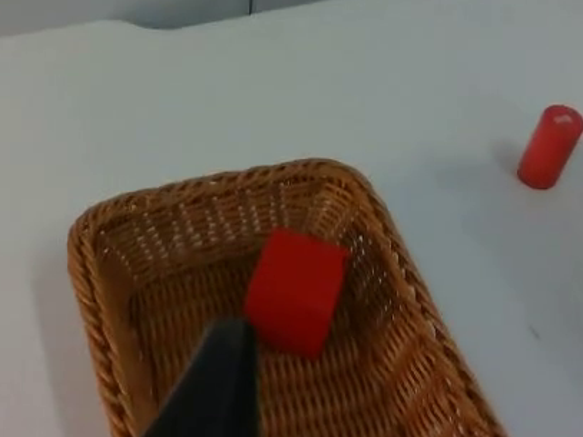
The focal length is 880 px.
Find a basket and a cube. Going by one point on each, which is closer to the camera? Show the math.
Basket: pixel (224, 184), depth ≈ 53.4 cm
Cube: pixel (297, 288), depth ≈ 48.2 cm
Compare the depths: 48.2 < 53.4
Answer: cube
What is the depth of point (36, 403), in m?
0.498
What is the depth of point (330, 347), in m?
0.519
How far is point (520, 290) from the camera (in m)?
0.574
